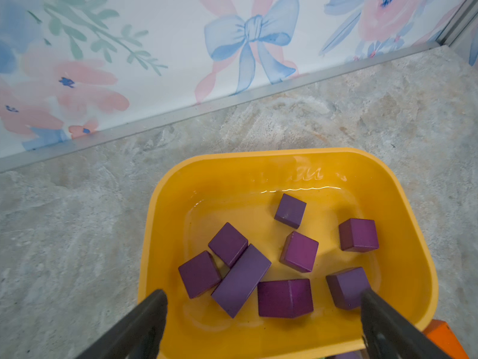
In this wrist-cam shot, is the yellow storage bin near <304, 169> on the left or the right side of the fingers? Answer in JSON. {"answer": "right"}
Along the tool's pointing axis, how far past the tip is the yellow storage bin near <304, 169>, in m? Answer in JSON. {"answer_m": 0.151}
